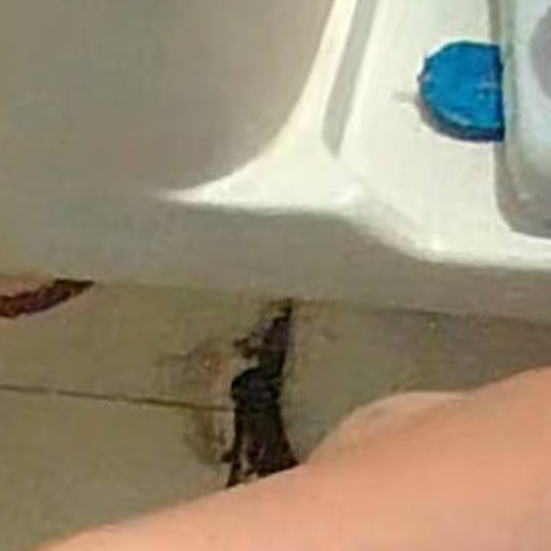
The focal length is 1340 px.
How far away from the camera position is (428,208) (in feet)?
2.10

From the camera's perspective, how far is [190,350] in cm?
110.7

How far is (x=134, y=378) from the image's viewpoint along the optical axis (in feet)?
3.63

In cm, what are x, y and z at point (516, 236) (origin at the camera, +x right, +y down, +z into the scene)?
(11.4, -1.8, 62.8)

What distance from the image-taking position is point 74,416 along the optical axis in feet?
3.46

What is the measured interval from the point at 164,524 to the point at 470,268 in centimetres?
27.3

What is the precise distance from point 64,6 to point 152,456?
0.51m

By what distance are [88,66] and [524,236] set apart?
222mm

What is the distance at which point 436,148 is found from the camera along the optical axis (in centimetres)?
67.2

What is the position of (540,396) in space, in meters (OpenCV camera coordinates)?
(0.080, 0.036, 0.399)

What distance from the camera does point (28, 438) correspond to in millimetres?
1049

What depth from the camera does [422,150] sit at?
674 millimetres

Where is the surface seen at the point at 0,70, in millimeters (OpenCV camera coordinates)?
(-129, -96, 649)

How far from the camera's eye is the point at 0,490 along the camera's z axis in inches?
41.08

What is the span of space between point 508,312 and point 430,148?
0.09 metres

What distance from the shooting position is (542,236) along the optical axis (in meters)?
0.62
